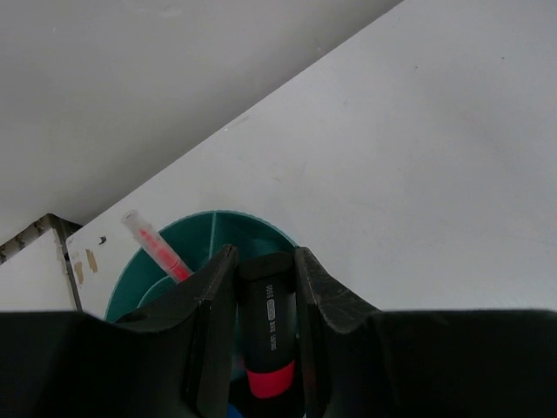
fingertips to the cup located at (218, 223) ... 7.7 centimetres
the marker located at (266, 300) depth (from camera) ... 14.1 centimetres
